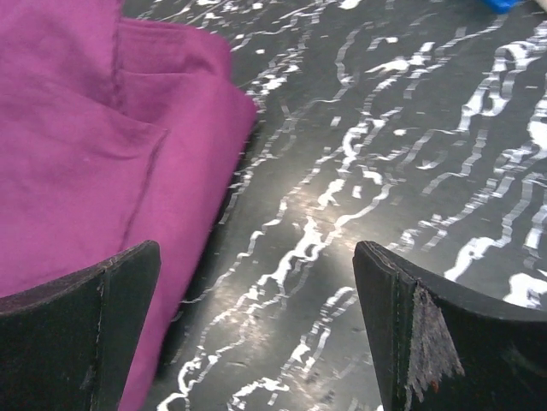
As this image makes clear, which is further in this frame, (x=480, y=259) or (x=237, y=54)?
(x=237, y=54)

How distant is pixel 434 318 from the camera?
0.258 ft

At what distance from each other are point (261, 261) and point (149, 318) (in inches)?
4.14

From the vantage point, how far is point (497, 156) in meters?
0.30

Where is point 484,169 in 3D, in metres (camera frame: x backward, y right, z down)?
(-0.297, 0.187, -0.034)

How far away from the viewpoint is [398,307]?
0.326 ft

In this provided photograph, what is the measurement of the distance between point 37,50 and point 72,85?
0.04m

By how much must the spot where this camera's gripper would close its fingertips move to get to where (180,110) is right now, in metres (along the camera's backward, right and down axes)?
(-0.104, -0.062, -0.091)

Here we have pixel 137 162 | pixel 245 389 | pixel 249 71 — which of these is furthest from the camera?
pixel 249 71

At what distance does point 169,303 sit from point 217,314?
62 mm

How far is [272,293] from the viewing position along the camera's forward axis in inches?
11.97

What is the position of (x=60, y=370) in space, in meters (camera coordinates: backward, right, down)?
(-0.076, -0.049, 0.037)

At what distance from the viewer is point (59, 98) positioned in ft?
0.90

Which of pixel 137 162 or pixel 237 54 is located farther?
pixel 237 54

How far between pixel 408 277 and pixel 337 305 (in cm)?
21.2

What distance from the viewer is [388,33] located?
31.7 centimetres

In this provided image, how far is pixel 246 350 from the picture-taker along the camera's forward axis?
0.30m

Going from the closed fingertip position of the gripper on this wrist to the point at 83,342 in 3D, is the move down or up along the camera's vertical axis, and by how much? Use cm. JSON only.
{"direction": "down", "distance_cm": 1.8}

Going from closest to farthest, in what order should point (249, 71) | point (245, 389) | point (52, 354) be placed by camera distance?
point (52, 354), point (245, 389), point (249, 71)

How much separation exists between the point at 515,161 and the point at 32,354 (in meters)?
0.35

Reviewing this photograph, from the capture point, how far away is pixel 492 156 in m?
0.30

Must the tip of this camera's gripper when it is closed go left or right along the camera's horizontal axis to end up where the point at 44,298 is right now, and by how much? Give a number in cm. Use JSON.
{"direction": "left", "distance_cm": 4.7}

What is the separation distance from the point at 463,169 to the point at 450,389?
269 mm

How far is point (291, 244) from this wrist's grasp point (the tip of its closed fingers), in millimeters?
160

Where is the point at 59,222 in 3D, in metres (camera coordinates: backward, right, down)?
(-0.274, -0.177, 0.011)

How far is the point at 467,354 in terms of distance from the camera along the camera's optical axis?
66 mm
